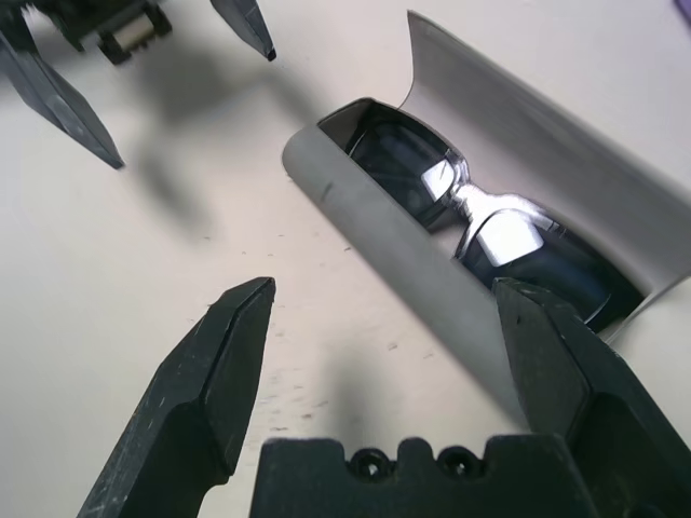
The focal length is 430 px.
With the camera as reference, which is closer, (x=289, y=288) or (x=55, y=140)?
(x=289, y=288)

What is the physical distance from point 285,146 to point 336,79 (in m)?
0.064

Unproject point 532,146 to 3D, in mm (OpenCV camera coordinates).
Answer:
(87, -49, 192)

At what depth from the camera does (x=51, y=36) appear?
27.6 centimetres

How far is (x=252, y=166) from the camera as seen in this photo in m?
0.222

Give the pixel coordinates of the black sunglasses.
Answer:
(486, 231)

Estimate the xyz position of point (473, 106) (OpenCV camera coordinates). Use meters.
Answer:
(0.065, -0.072, 0.209)

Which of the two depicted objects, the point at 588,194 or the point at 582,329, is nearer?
the point at 582,329

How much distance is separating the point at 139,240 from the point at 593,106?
24.7 centimetres

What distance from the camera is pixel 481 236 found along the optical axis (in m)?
0.173

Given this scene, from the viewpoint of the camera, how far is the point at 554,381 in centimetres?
8.9

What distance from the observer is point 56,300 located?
192 mm

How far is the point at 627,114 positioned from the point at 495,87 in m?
0.092

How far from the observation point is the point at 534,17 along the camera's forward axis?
265 millimetres

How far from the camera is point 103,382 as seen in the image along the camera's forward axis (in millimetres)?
174

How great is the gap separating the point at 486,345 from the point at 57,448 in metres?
0.169

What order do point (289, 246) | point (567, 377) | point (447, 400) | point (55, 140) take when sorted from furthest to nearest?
point (55, 140), point (289, 246), point (447, 400), point (567, 377)

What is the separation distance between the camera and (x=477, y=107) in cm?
20.6
